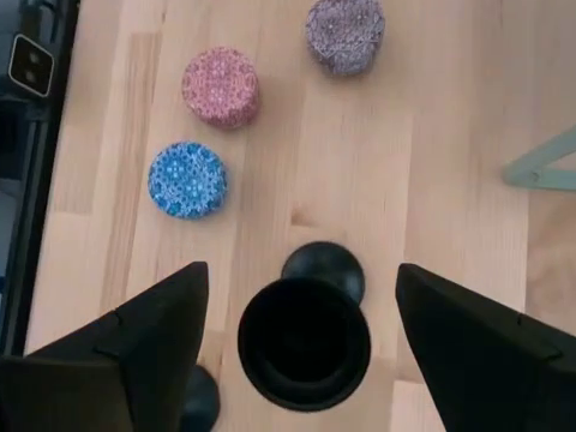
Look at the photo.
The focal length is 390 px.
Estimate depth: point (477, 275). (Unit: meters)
Around 0.313 meters.

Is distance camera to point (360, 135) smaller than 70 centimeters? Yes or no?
yes

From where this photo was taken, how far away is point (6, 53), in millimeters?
Close to 316 millimeters.

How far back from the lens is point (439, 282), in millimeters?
Looks like 91 millimeters.

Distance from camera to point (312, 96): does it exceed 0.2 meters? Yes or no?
yes

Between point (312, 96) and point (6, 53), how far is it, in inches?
Roughly 10.4 inches.

